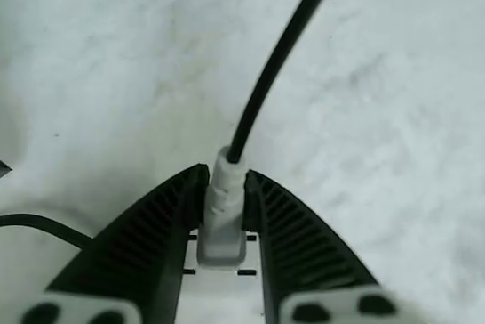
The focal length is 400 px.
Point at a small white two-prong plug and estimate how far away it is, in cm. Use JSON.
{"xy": [222, 222], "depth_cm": 12.2}
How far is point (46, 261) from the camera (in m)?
0.172
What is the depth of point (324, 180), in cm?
19.0
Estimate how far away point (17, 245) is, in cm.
17.4
